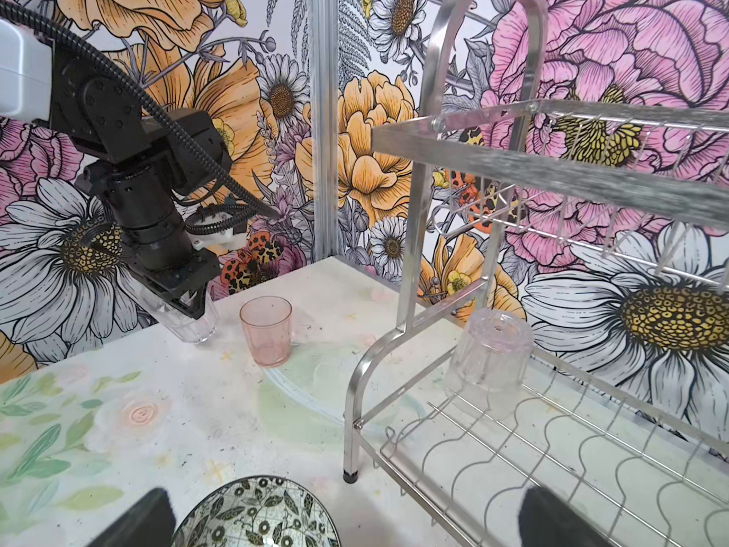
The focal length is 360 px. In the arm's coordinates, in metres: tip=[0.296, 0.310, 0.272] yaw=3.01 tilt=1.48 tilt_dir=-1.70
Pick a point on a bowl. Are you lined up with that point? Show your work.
Bowl: at (254, 545)
Where the gripper would land, going straight down: below the picture
Gap right in the picture ≈ -0.066 m
Gap up in the picture ≈ 0.089 m
Picture right, in the arm's axes = (cos(yaw), sin(yaw)) = (cos(3.01), sin(3.01)) = (-0.991, 0.131)
Picture up, in the arm's axes = (-sin(yaw), cos(yaw)) = (-0.131, -0.991)
Move = gap right * picture right + gap up * picture up = -0.066 * (-0.991, 0.131) + 0.089 * (-0.131, -0.991) = (0.054, -0.097) m
Target = tip + move = (0.296, 0.310) + (0.054, -0.097) = (0.350, 0.213) m
Length of the move = sqrt(0.054^2 + (-0.097)^2) = 0.111 m
Lined up (within 0.02 m)? 0.111 >= 0.02, so no
